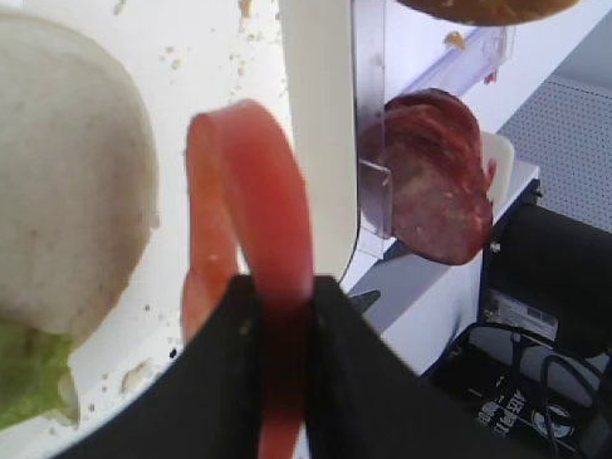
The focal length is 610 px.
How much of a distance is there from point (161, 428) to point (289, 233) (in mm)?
47

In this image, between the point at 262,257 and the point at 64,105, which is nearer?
the point at 262,257

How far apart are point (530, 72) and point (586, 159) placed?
1.42m

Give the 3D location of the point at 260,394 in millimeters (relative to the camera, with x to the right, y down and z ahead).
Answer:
(-8, 28, 109)

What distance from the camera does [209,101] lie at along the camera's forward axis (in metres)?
0.19

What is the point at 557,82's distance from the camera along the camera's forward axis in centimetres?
173.5

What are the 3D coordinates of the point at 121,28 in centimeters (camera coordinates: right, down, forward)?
(-4.8, -5.2, 15.5)

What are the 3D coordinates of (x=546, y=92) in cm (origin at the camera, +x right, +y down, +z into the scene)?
(68.0, -39.0, 176.0)

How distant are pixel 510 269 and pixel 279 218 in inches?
14.37

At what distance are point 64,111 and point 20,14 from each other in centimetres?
2.3

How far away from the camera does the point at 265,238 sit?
10.9cm

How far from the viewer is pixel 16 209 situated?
138 mm

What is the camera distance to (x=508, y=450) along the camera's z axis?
6.5 cm

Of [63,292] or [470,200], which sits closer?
[63,292]

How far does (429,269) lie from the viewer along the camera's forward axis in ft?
1.41

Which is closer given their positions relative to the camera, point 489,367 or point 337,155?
point 337,155

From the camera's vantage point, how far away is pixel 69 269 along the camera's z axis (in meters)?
0.16

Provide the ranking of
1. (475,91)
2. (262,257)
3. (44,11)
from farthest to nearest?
(475,91)
(44,11)
(262,257)

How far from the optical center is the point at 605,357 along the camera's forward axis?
439 millimetres

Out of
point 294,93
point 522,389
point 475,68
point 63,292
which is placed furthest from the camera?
point 522,389

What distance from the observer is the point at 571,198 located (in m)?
1.76

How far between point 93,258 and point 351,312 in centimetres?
9.0

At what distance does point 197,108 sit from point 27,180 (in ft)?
0.21
